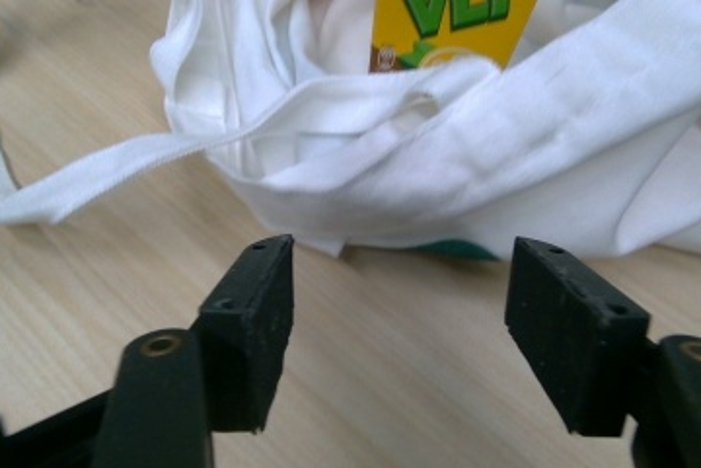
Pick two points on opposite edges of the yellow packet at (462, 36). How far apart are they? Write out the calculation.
Physical span ≈ 6.4 cm
Opposite edges: (372, 36), (518, 36)
Apparent span = 518 - 372 = 146 px
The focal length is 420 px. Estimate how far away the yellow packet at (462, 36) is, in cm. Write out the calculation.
Distance from the camera = focal length · physical span / apparent span = 420 · 6.4 / 146 = 18.4 cm
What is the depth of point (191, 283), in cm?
17.5
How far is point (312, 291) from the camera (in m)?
0.175
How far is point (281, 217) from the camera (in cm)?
16.0
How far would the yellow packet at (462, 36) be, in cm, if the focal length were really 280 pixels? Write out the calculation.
Distance from the camera = focal length · physical span / apparent span = 280 · 6.4 / 146 = 12.3 cm
